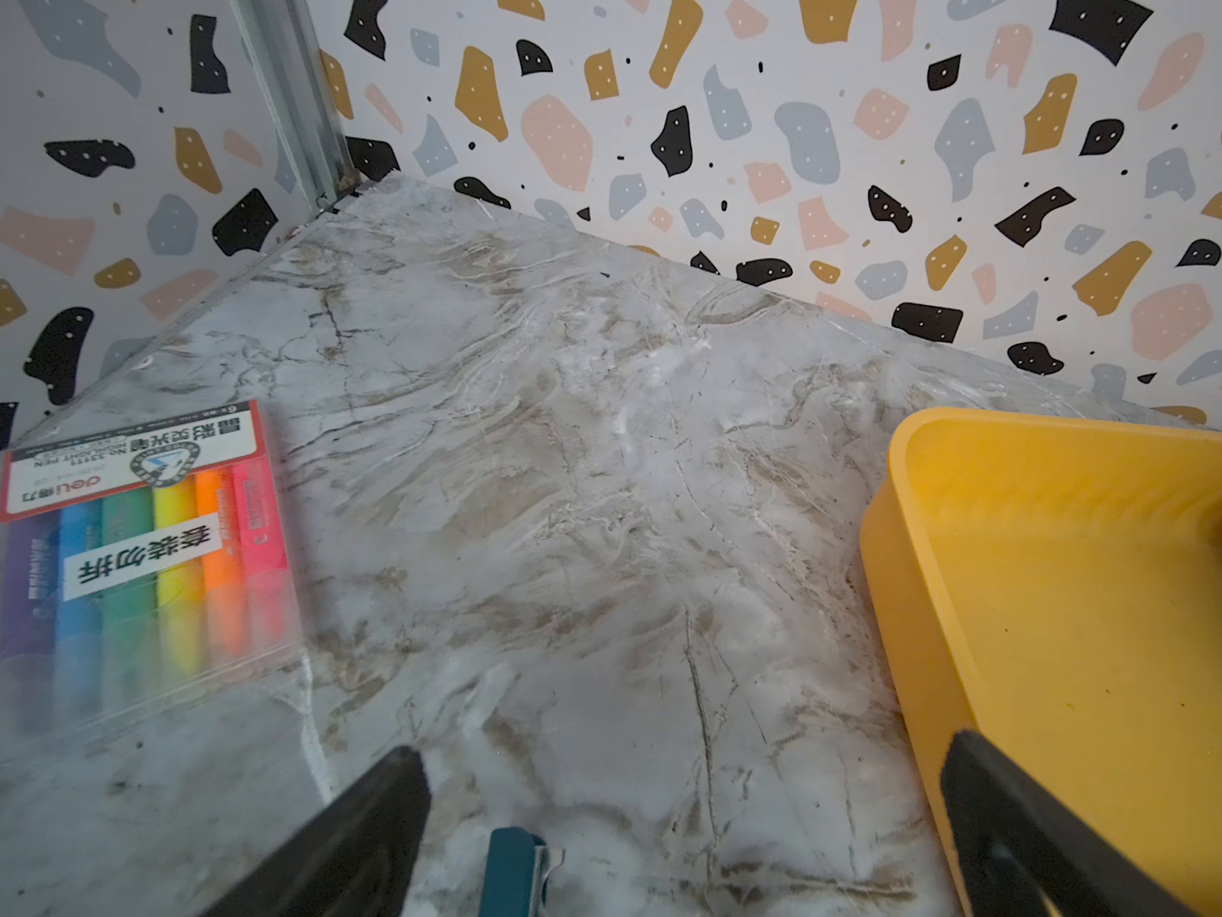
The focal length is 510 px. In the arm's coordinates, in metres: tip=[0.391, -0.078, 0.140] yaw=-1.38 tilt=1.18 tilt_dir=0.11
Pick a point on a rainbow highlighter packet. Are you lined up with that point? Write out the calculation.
Rainbow highlighter packet: at (151, 609)
Going straight down, the gripper lands at: (611, 854)
Gap right in the picture ≈ -0.184 m
Gap up in the picture ≈ 0.069 m
Picture right, in the arm's axes = (cos(yaw), sin(yaw)) = (cos(-1.38), sin(-1.38)) = (0.190, -0.982)
Picture up, in the arm's axes = (-sin(yaw), cos(yaw)) = (0.982, 0.190)
Move = gap right · picture right + gap up · picture up = -0.184 · (0.190, -0.982) + 0.069 · (0.982, 0.190) = (0.033, 0.194) m
New position = tip + move = (0.391, -0.078) + (0.033, 0.194) = (0.424, 0.116) m
Length of the move = √(0.033² + 0.194²) = 0.197 m
Lined up (within 0.02 m)? 0.197 ≥ 0.02, so no
